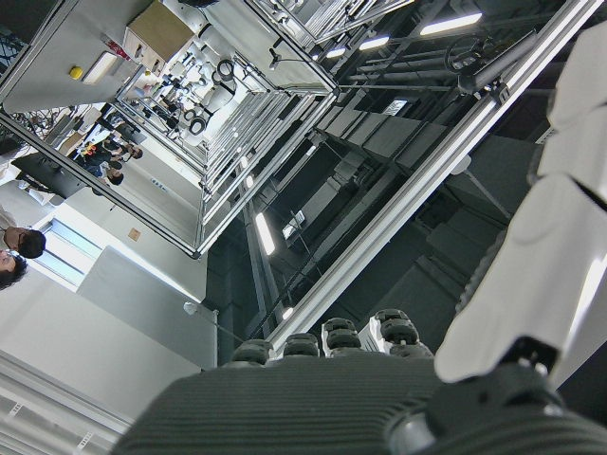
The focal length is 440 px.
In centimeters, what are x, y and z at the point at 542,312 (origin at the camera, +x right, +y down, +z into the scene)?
(4.6, 1.6, 8.5)

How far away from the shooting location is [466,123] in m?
0.656

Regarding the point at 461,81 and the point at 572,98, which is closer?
the point at 572,98

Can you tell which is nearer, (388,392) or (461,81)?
(388,392)

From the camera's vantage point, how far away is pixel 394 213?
0.666 metres

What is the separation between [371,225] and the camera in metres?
0.686

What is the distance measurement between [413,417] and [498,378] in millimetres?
19

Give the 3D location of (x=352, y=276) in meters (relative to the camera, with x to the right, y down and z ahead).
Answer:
(0.074, 0.071, 0.684)

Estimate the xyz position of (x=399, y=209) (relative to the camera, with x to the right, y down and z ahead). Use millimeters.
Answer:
(143, -31, 665)

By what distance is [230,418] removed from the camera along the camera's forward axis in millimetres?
94

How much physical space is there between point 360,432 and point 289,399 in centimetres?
1.7

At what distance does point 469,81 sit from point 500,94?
0.316ft

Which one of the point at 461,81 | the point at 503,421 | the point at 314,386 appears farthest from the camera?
the point at 461,81

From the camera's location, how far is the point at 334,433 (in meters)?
0.091

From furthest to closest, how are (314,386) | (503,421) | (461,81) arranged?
(461,81) > (314,386) > (503,421)

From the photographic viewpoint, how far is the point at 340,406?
0.096m

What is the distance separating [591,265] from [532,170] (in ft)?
0.088

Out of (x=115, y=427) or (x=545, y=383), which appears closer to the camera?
(x=545, y=383)

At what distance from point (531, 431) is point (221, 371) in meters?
0.068

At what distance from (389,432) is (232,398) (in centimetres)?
3.5

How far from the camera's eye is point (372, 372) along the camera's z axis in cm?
10.6

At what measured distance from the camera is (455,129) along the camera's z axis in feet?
2.194

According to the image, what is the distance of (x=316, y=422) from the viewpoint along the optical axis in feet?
0.304
